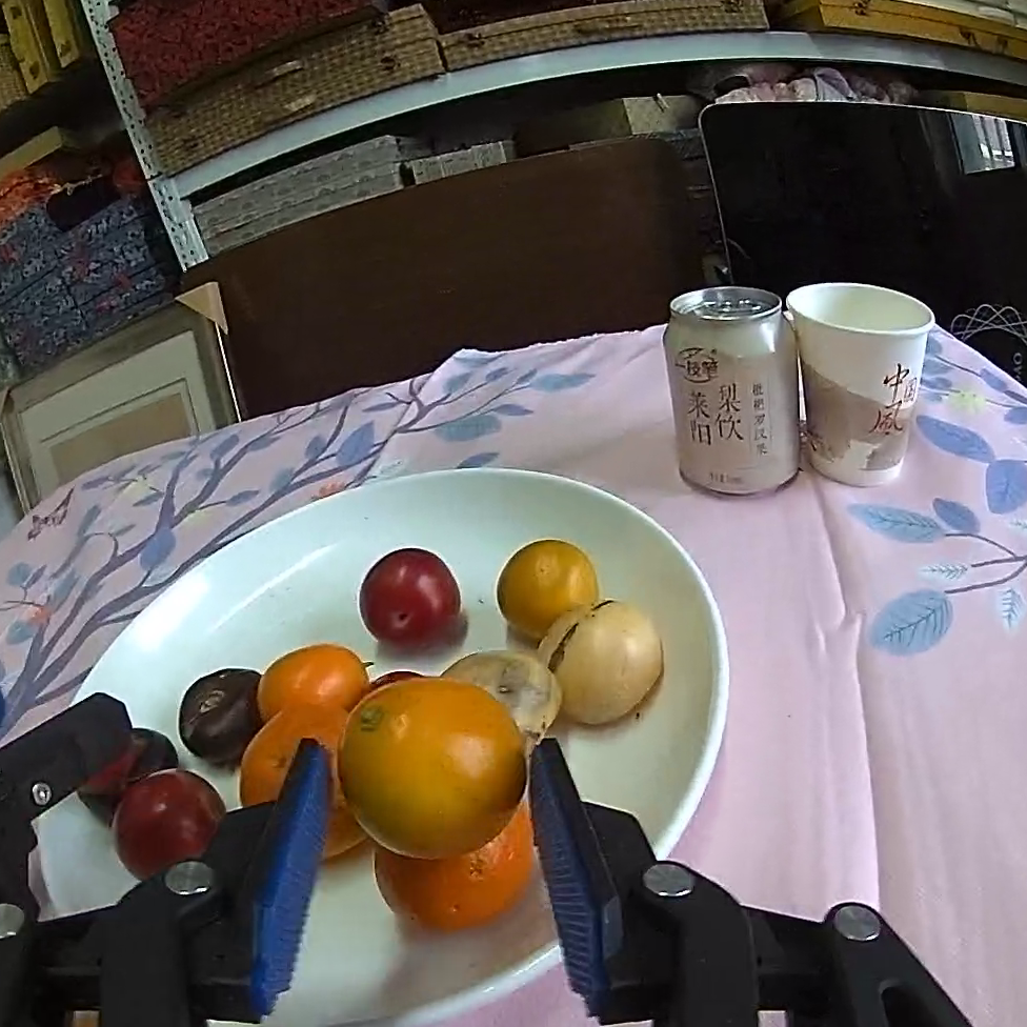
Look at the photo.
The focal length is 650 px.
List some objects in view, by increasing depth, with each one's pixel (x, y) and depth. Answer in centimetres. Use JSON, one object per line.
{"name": "beige round fruit", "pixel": [531, 695], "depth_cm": 18.0}
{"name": "beige round fruit", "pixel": [605, 658], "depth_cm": 19.2}
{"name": "paper cup", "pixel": [862, 348], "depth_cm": 21.6}
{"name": "dark purple fruit", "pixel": [219, 713], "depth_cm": 23.4}
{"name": "beverage can", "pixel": [731, 355], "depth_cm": 24.7}
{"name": "patterned storage box", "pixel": [344, 65], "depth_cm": 78.0}

